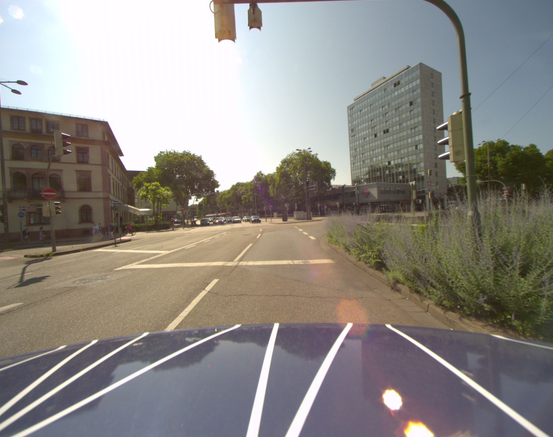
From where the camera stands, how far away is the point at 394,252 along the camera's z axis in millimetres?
4595

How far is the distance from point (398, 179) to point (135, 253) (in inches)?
3084

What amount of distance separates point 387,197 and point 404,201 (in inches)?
336

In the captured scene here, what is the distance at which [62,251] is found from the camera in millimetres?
13778

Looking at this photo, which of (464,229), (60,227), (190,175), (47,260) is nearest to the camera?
(464,229)

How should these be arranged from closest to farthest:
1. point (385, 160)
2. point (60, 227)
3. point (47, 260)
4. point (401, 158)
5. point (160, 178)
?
point (47, 260) < point (60, 227) < point (160, 178) < point (401, 158) < point (385, 160)

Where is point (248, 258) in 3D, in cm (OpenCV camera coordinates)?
(-106, 153, 828)

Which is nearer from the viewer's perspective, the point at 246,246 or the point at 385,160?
the point at 246,246

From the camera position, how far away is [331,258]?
8026 mm

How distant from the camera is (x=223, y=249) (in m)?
10.6

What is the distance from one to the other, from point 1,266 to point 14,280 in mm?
5694

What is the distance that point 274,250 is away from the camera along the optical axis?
9.88 m

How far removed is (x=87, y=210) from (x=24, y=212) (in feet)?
21.5

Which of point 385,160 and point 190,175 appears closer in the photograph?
point 190,175

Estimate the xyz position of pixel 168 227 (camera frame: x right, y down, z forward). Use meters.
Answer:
(-18.41, 1.54, 37.03)

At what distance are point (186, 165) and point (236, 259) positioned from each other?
4965cm

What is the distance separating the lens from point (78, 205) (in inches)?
1138

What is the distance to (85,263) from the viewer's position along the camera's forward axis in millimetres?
9319

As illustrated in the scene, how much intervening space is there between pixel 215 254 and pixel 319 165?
203ft

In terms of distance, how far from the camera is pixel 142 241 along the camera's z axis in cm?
1863

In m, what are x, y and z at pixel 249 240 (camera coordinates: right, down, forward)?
(-1.74, 1.39, 14.11)

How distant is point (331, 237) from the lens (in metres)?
9.75

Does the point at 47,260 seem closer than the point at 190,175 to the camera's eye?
Yes
